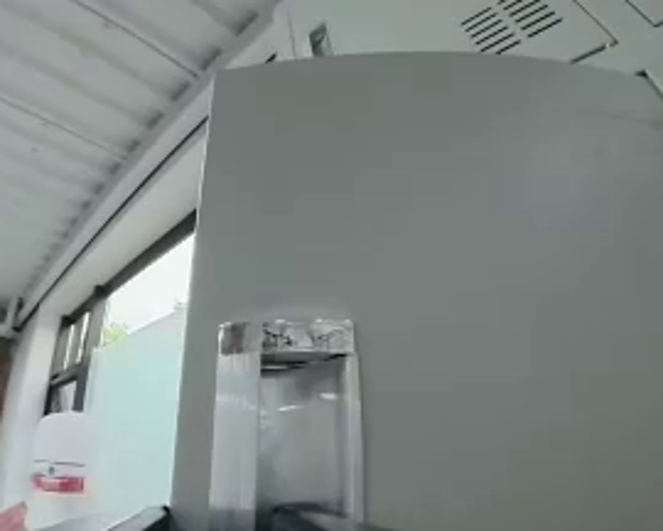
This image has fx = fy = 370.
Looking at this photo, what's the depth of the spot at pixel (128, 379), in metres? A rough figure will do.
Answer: 1.92 m
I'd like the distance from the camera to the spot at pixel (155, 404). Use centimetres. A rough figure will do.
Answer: 165 cm
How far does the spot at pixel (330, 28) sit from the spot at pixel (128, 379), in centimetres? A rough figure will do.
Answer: 215 cm
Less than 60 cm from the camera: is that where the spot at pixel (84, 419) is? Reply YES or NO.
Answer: NO
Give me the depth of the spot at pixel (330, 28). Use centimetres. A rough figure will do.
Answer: 44 cm
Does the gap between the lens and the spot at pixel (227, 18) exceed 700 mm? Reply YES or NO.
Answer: YES
